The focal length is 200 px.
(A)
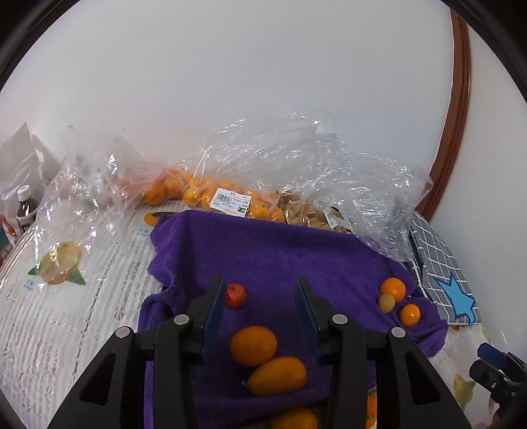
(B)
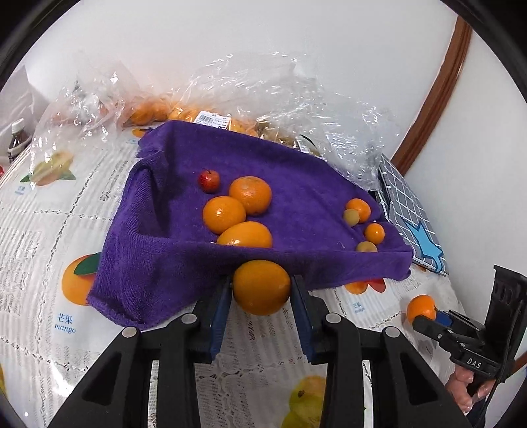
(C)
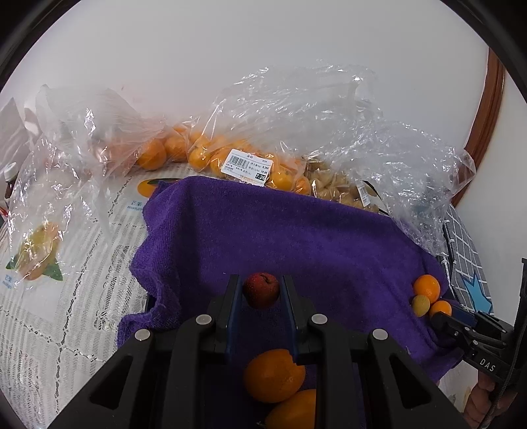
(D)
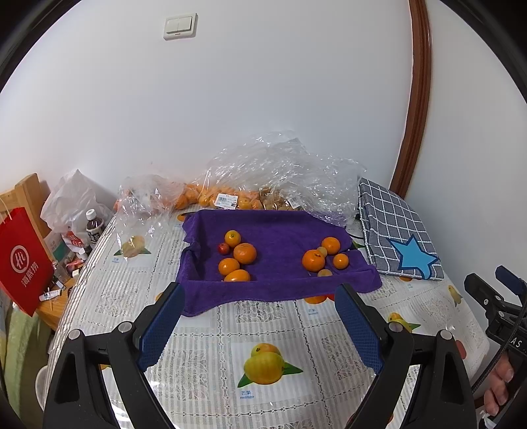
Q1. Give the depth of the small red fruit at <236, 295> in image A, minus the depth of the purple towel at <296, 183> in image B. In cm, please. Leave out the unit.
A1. -12.1

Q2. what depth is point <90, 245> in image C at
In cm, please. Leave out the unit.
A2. 13.0

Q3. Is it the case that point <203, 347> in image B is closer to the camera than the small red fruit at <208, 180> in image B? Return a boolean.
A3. true

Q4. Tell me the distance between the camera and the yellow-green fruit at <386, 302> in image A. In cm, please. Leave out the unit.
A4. 21.0

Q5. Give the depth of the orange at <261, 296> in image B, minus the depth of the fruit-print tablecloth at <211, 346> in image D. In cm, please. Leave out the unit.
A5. -13.6

